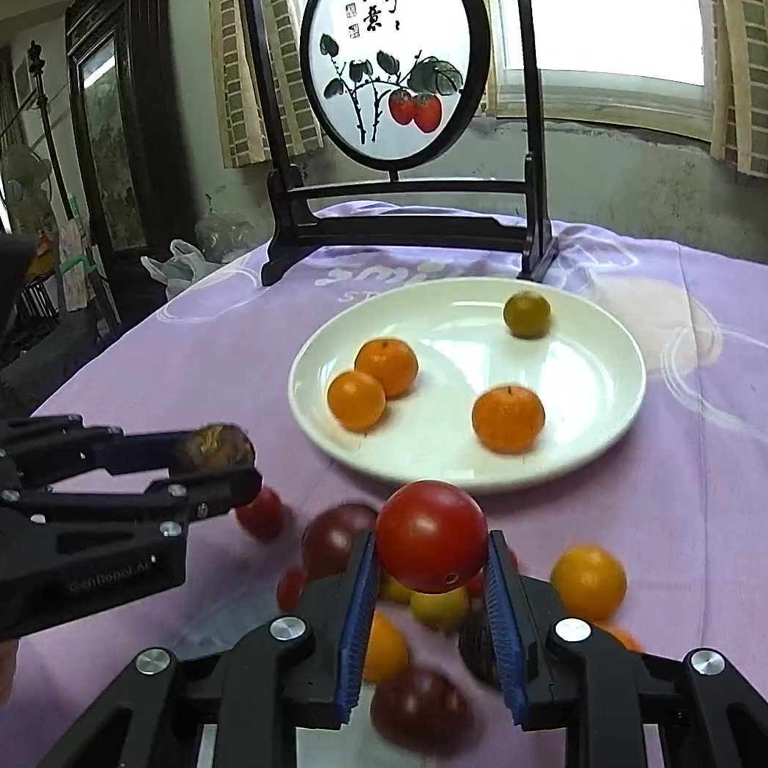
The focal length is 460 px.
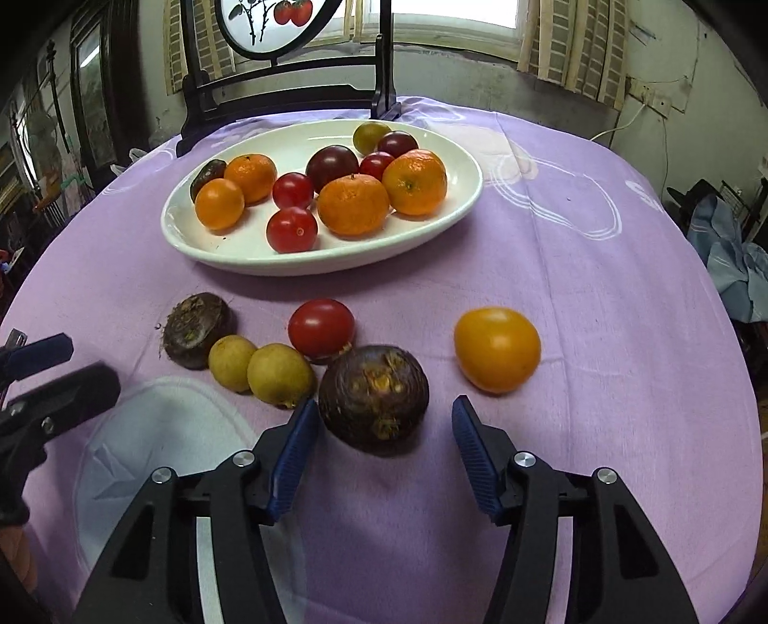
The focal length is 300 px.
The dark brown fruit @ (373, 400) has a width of 42 mm.
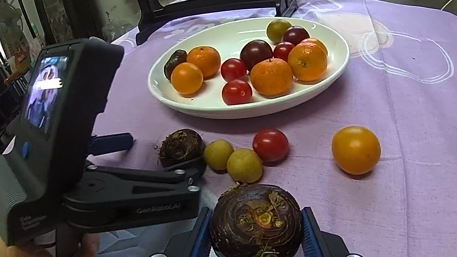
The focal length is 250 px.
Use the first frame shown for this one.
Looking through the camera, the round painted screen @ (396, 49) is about 355 mm away.
